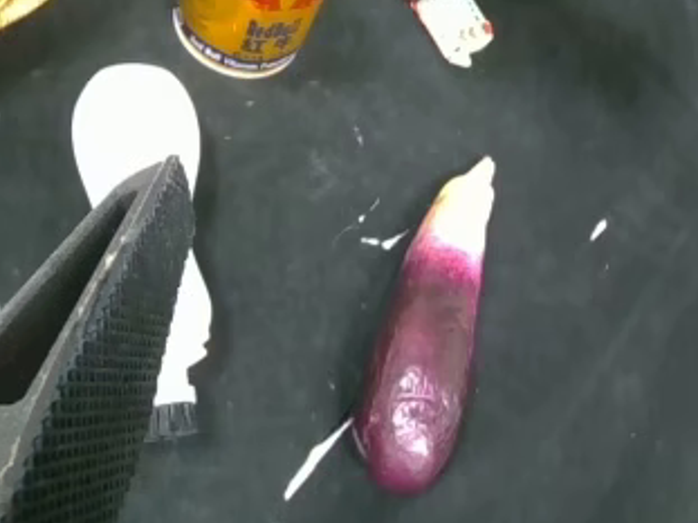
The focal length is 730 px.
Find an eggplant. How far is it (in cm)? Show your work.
Pixel: (432, 344)
Edges: (392, 311), (474, 334)
Size in pixels = √((474 − 392)² + (334 − 311)²) = 85 px
True size ≈ 3.5 cm
Depth = focal length × true size / size in pixels = 730 × 3.5 / 85 = 30.1 cm
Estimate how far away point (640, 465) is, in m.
0.35
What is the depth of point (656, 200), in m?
0.43
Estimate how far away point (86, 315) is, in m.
0.09
